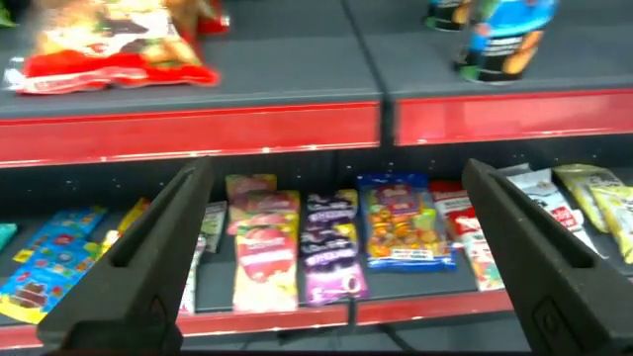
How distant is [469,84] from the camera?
0.959ft

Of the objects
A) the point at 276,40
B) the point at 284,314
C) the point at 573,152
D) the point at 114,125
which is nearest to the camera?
the point at 114,125

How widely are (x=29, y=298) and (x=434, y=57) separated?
2.408 ft

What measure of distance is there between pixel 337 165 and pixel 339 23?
0.35 m

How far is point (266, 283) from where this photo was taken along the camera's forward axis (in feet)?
1.93

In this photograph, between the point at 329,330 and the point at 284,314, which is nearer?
the point at 284,314

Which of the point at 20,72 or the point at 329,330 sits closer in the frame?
the point at 20,72

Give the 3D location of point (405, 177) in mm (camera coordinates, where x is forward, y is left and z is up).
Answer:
(735, -200, 17)

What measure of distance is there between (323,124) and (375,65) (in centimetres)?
9.5

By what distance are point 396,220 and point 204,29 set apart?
47.4 cm

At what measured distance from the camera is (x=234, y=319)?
57.3 centimetres

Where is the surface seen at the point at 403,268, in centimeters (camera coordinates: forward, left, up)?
(60.5, -16.1, -15.5)

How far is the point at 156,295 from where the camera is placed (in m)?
0.09

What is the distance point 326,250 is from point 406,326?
46.3 centimetres

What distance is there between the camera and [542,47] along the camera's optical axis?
0.35 metres

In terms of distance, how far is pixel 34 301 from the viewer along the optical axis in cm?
56.0

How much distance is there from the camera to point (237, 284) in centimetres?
59.4

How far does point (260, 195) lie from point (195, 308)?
263 mm

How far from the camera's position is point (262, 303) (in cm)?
57.5

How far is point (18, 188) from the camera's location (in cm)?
69.1

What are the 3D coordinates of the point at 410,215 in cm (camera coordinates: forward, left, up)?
(66.6, -19.3, -6.2)

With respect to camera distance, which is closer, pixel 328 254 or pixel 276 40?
pixel 276 40

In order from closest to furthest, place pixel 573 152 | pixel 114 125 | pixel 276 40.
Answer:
1. pixel 114 125
2. pixel 276 40
3. pixel 573 152
